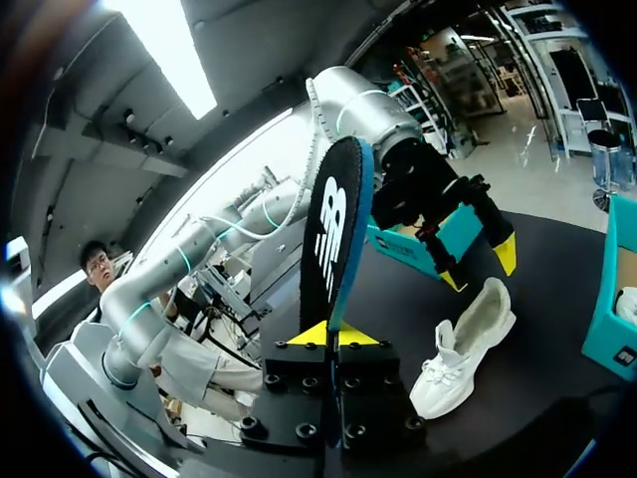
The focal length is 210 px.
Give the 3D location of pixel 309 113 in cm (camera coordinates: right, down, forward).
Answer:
(-61.5, -321.3, 434.7)

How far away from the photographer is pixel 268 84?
3.57 meters

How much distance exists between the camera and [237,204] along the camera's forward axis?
4.720ft

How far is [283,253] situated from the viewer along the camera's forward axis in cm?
163.7

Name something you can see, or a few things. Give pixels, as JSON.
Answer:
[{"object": "insole", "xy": [333, 234]}]

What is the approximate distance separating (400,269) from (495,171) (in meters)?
2.34

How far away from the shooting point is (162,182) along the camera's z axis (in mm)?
3505

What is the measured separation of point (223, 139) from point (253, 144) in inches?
29.01

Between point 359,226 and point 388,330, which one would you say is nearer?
point 359,226

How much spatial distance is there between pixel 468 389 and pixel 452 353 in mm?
147

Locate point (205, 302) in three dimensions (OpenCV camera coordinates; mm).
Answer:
(-1457, 646, 1986)

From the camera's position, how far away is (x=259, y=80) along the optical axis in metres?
3.17

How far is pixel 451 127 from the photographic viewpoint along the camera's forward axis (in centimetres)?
247.9

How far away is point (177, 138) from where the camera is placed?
9.338 feet

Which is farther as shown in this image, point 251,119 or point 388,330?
point 251,119

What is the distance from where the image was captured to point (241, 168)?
13.698 ft

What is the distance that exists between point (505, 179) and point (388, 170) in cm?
241.9

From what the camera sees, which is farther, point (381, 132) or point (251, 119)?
point (251, 119)
